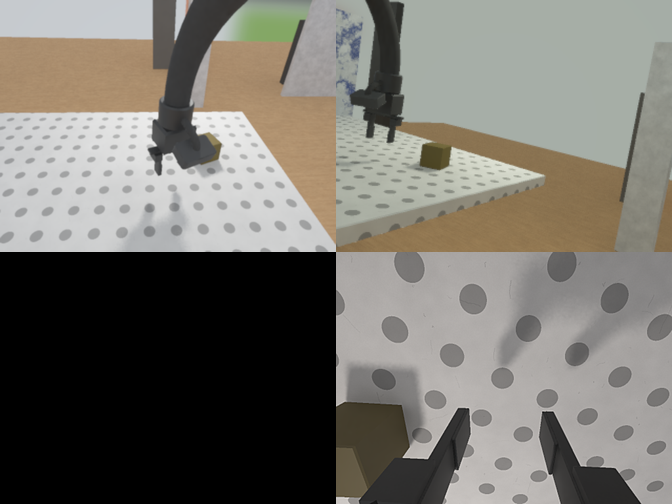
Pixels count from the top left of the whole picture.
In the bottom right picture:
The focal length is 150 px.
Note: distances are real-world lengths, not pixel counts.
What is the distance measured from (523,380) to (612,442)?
132 millimetres

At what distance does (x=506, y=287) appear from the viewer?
0.121 metres

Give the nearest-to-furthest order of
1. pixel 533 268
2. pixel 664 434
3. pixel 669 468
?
1. pixel 533 268
2. pixel 664 434
3. pixel 669 468

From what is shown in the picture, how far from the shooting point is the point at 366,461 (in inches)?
4.63

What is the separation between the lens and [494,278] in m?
0.118

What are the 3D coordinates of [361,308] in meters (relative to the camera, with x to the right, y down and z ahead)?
(-0.115, -0.056, 0.125)

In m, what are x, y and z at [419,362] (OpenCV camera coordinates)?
(-0.077, -0.015, 0.142)

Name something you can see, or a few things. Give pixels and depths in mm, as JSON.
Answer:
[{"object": "block", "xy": [367, 444], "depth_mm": 117}]

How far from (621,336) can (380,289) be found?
202 millimetres

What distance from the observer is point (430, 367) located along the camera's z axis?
0.144m

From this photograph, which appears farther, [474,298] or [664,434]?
[664,434]

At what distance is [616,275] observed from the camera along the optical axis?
0.118 m

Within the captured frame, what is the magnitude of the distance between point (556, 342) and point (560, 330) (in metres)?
0.011

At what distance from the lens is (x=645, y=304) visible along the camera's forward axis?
126mm

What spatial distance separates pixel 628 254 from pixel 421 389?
205 mm

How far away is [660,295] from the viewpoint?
124mm

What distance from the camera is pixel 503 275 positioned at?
11.7 cm

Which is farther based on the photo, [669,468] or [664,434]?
[669,468]
